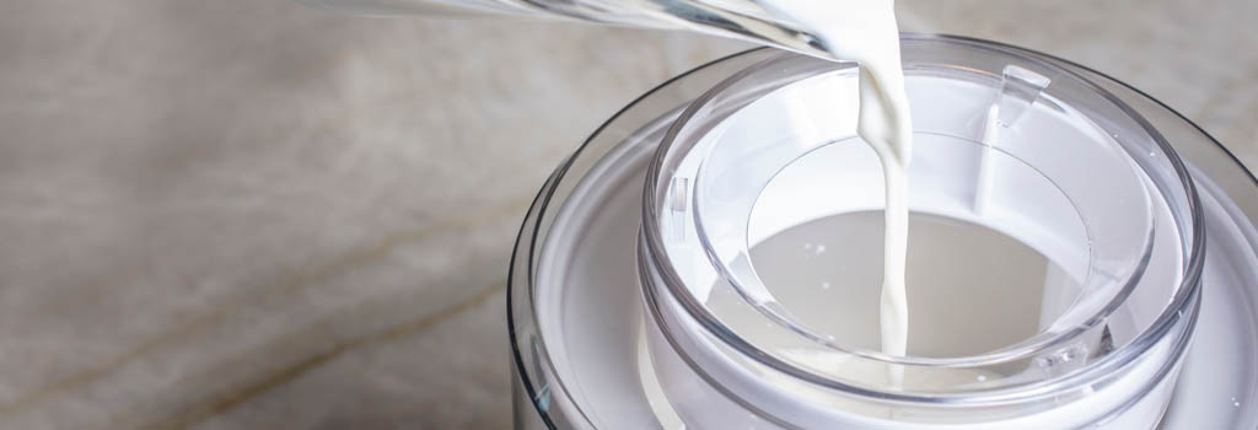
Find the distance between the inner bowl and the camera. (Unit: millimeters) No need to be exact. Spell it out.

Five hundred six millimetres

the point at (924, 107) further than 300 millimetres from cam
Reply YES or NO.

YES

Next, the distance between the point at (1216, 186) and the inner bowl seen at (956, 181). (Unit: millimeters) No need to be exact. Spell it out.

Sixty millimetres

